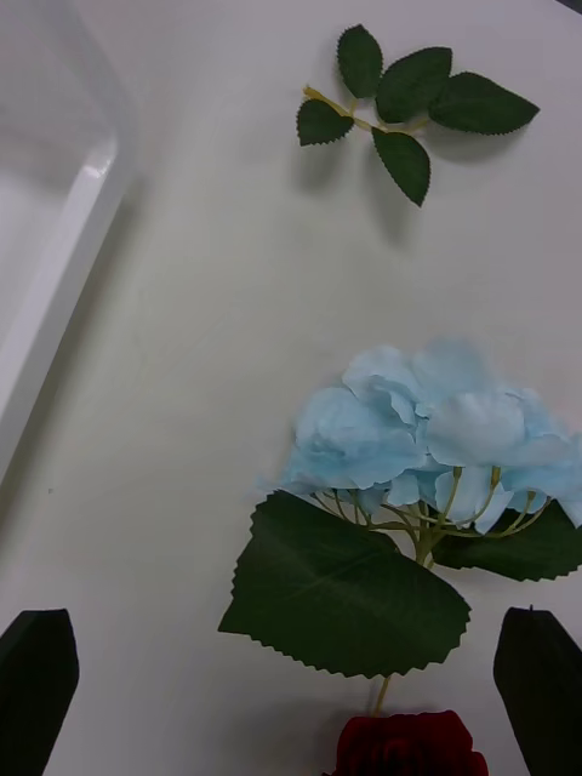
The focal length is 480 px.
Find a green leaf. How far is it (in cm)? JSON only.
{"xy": [306, 583], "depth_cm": 17.1}
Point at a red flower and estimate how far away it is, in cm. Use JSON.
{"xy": [399, 745], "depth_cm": 24.1}
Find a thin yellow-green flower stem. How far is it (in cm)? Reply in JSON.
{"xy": [378, 705], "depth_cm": 27.6}
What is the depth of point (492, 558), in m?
0.232
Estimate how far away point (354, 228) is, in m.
0.272
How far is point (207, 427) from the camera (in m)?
0.263
